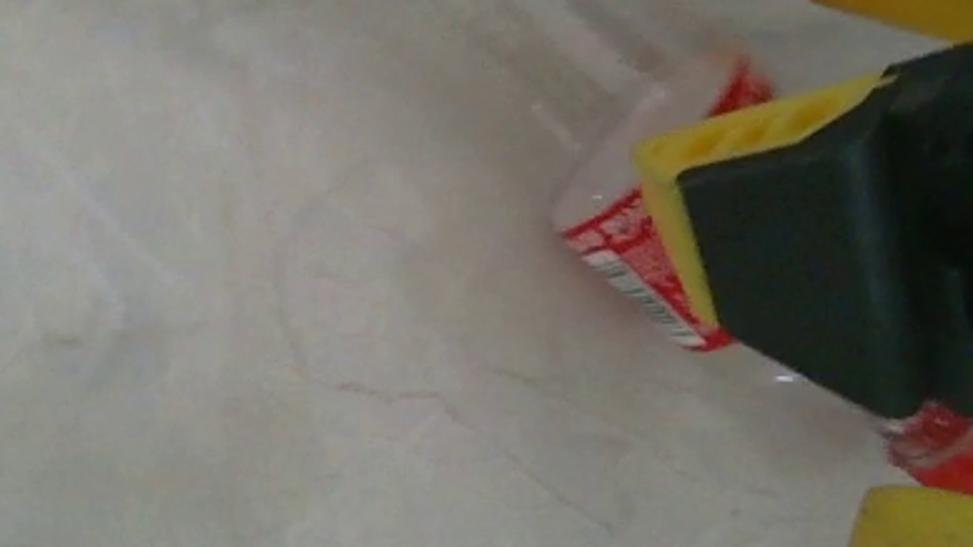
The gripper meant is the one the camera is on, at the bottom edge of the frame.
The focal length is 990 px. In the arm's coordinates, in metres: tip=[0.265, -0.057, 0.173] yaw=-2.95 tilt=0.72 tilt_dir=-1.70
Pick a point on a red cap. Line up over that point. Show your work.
Red cap: at (949, 452)
Where the gripper would land: (180, 448)
Gap right in the picture ~ 0.184 m
Gap up in the picture ~ -0.003 m
Picture right, in the arm's axes = (cos(yaw), sin(yaw)) = (cos(-2.95), sin(-2.95)) = (-0.982, -0.190)
Picture up, in the arm's axes = (-sin(yaw), cos(yaw)) = (0.190, -0.982)
Move = gap right * picture right + gap up * picture up = 0.184 * (-0.982, -0.190) + (-0.003) * (0.190, -0.982) = (-0.181, -0.032) m
Target = tip + move = (0.265, -0.057) + (-0.181, -0.032) = (0.084, -0.089) m
Length of the move = sqrt((-0.181)**2 + (-0.032)**2) = 0.184 m
Lined up before the move (within 0.02 m)? 0.184 >= 0.02, so no
